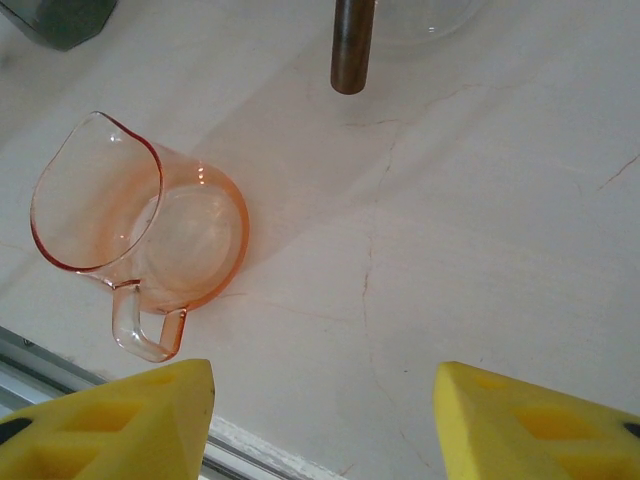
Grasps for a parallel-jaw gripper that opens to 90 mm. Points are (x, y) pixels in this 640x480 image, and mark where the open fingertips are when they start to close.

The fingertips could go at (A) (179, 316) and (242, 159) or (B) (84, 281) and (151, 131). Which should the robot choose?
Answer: B

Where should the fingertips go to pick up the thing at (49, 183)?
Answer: [[89, 288], [167, 139]]

